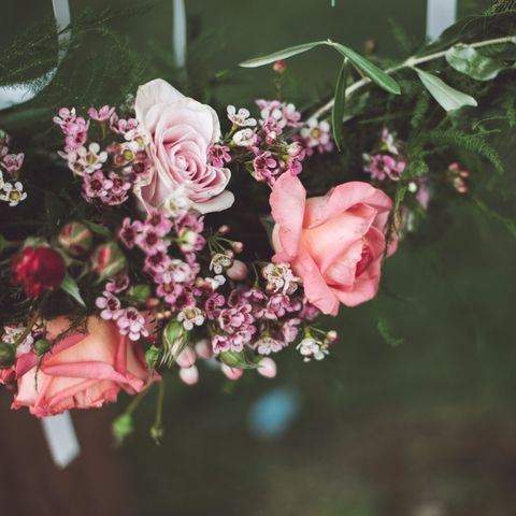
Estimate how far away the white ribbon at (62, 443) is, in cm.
66.1
